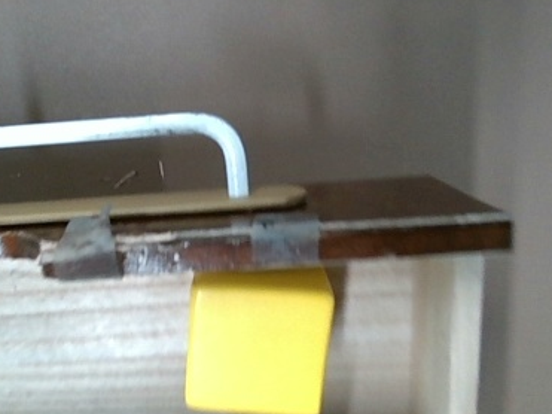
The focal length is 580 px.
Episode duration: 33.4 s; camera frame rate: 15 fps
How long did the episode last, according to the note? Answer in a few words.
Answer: 33.4 s
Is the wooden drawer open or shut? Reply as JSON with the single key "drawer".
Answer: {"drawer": "open"}
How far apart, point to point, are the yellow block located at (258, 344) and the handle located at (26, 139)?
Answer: 10.9 centimeters
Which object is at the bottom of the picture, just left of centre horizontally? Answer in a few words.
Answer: A yellow block
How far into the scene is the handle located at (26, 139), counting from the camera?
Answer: 19.8 centimeters
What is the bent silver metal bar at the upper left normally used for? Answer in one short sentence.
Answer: It is gripped by hand to pull the thing it is fixed to.
